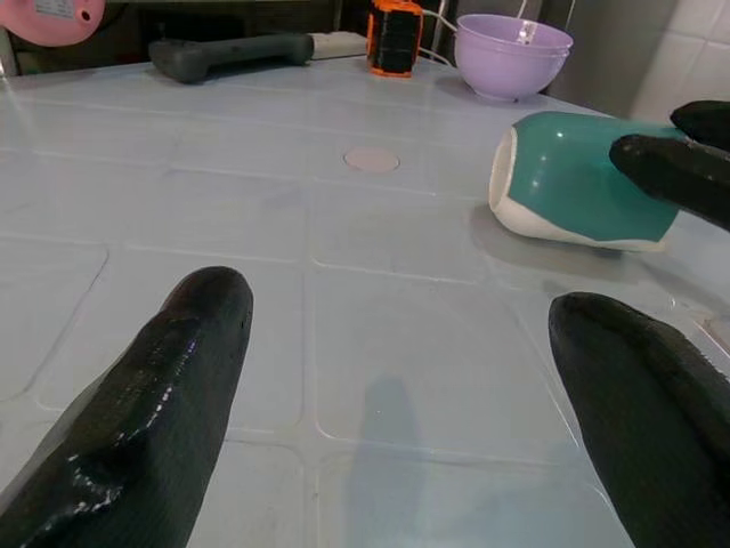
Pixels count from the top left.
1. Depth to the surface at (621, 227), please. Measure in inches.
Estimated at 10.4 inches.
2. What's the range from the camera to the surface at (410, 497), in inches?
It's roughly 6.3 inches from the lens.
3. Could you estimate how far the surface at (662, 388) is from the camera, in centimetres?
Maybe 6.7 centimetres.
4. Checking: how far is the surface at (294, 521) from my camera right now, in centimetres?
Looks like 15.0 centimetres.
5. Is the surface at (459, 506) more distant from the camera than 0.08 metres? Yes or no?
yes
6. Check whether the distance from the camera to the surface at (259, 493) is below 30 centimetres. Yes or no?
yes
